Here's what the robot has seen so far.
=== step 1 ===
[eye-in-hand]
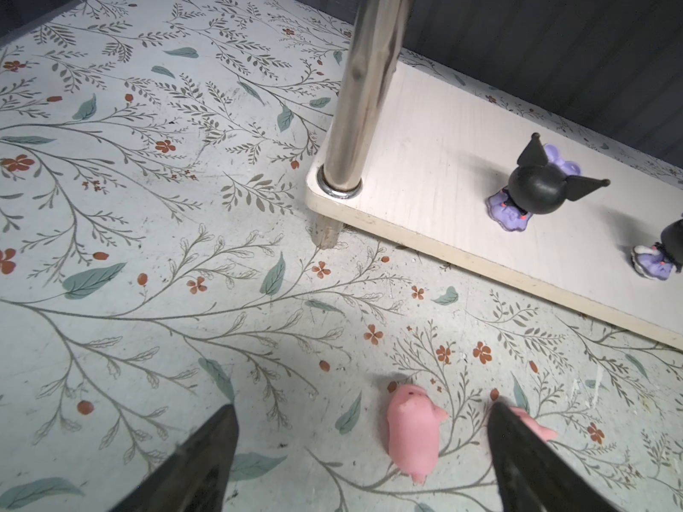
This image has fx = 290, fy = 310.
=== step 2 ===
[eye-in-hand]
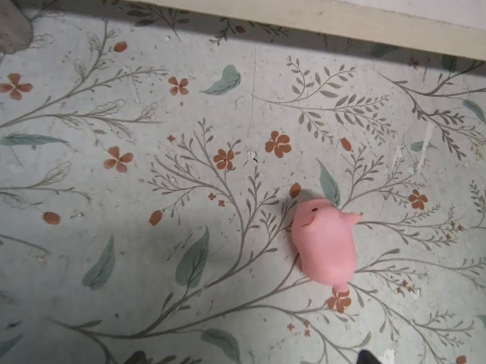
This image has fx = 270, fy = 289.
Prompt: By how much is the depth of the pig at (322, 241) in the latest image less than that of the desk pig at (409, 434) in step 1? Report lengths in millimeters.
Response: 31

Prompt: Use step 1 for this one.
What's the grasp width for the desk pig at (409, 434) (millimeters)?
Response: 32

